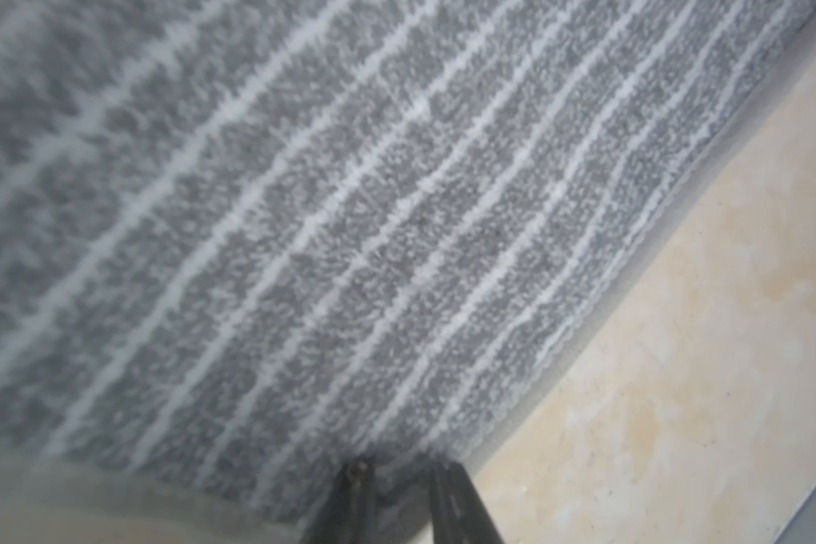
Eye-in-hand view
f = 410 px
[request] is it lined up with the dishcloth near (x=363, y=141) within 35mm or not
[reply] No
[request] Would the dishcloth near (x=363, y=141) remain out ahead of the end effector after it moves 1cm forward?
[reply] Yes
